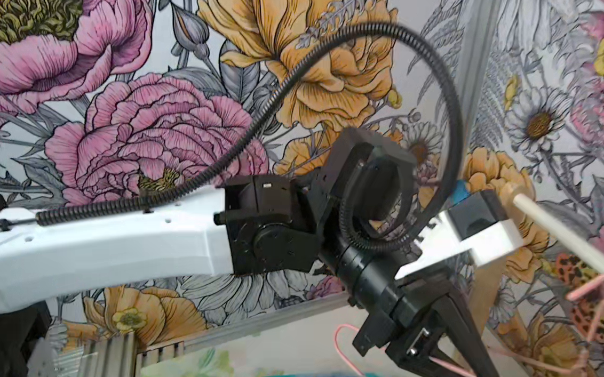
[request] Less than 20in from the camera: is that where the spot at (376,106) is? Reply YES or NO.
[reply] NO.
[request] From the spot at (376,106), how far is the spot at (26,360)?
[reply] I get 23.2in.
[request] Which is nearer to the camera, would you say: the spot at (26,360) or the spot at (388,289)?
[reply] It's the spot at (388,289).
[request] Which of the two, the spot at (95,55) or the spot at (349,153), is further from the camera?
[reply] The spot at (95,55), by depth.
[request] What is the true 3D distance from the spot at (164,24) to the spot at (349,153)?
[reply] Roughly 14.8in in a straight line.
